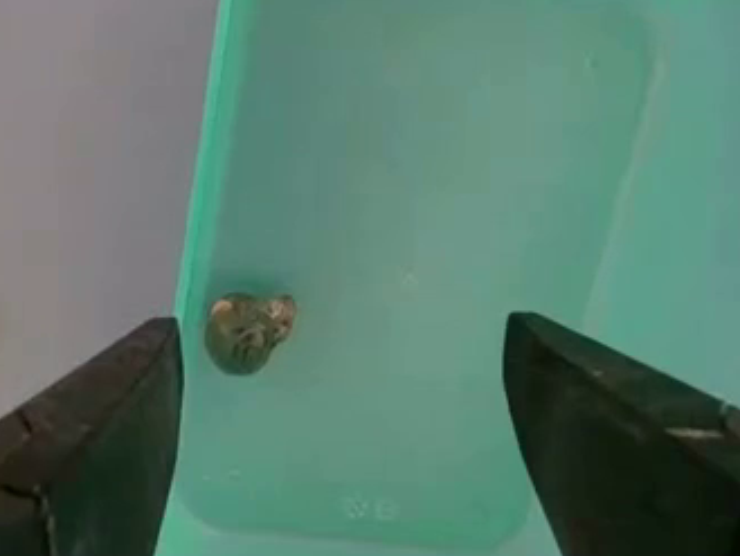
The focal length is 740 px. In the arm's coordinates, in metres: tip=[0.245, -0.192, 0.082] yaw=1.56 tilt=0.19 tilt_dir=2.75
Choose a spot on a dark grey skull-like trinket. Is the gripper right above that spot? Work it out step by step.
Dark grey skull-like trinket: at (246, 329)
Spot straight below the gripper: (286, 247)
Error right in the picture ≈ -0.011 m
Error up in the picture ≈ -0.021 m
Picture right, in the arm's axes = (cos(yaw), sin(yaw)) = (cos(1.56), sin(1.56)) = (0.011, 1.000)
Picture up, in the arm's axes = (-sin(yaw), cos(yaw)) = (-1.000, 0.011)
Move = error right × picture right + error up × picture up = -0.011 × (0.011, 1.000) + (-0.021) × (-1.000, 0.011) = (0.021, -0.011) m
New position = tip + move = (0.245, -0.192) + (0.021, -0.011) = (0.266, -0.203) m
Distance to move = √(0.021² + (-0.011)²) = 0.024 m
Lined up (within 0.02 m)? 0.024 ≥ 0.02, so no
